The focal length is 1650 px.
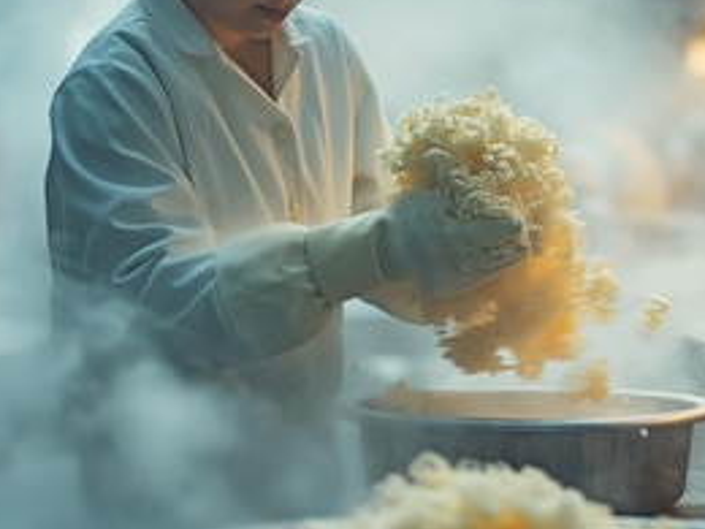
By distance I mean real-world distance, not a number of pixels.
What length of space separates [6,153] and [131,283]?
6874 millimetres

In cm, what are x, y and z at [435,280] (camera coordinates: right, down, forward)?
(13, 3, 254)

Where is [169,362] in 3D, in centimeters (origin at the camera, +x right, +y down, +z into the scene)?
(-32, 17, 294)

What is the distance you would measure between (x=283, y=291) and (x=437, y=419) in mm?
328

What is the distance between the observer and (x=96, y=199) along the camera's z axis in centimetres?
288

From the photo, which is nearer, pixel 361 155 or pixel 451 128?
pixel 451 128

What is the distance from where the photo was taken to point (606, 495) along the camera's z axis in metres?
2.47

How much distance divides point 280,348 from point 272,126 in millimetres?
638

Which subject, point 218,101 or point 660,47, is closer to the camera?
point 218,101

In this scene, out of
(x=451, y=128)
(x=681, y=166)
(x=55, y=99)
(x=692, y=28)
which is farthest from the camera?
(x=681, y=166)

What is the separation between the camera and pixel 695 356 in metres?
4.48

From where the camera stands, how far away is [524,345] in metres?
2.69

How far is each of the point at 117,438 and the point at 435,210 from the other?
858 millimetres

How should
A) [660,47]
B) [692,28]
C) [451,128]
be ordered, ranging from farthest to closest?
[660,47] → [692,28] → [451,128]

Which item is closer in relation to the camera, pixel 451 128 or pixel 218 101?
pixel 451 128

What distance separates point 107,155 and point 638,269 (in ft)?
13.7

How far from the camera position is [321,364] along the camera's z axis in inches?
125

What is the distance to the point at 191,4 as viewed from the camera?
3177 mm

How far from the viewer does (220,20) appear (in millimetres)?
3167

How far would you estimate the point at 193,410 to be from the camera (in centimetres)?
301

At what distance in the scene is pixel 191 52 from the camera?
10.2 feet

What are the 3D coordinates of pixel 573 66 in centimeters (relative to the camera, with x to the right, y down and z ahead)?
(199, -178, 1474)

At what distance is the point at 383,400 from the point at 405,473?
0.82 feet
